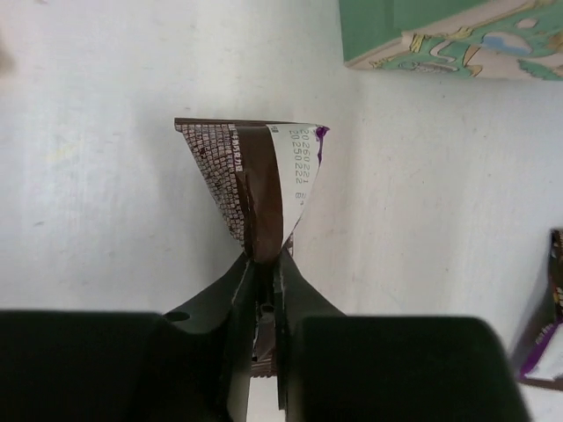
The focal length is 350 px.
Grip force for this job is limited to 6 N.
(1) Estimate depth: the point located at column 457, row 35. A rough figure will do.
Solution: 0.13 m
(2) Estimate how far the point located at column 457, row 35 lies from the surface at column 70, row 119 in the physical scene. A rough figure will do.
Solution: 0.16 m
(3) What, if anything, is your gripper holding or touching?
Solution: It is gripping a dark brown and white wrapped packet by its middle.
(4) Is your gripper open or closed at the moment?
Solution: Closed on an object
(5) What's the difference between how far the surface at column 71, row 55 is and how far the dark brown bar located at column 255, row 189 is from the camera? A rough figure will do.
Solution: 0.03 m
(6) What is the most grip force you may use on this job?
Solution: 6 N
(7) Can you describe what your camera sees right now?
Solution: Black gripper fingers are around a dark brown and white wrapped packet above a white surface, with part of a green box at the top right and another dark wrapper at the right edge.
